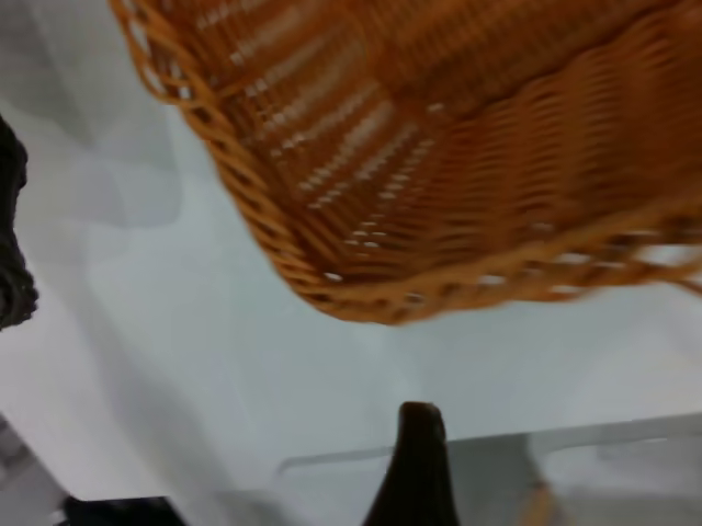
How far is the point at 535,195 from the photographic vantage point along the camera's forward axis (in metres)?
0.192

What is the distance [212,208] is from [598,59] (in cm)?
22.7

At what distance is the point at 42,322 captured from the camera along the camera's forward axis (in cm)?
56.9

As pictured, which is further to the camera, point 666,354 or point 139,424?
point 139,424

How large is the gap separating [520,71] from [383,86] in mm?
57

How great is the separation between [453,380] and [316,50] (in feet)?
0.582

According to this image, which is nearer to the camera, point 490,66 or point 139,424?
point 490,66

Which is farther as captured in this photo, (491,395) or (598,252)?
(491,395)

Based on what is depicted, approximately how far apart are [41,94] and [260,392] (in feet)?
0.765

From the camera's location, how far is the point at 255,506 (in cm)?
53.2

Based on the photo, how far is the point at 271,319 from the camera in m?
0.402

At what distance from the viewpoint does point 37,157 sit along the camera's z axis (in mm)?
449

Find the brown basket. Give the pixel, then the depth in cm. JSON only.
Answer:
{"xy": [438, 163], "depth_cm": 25.3}

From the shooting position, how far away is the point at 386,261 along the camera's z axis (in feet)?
0.724

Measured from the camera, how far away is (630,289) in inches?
10.53

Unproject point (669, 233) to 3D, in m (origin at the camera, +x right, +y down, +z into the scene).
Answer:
(0.076, -0.008, 0.157)

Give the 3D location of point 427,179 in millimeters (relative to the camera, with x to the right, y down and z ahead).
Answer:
(31, -34, 248)

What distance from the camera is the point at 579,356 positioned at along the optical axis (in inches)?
11.65
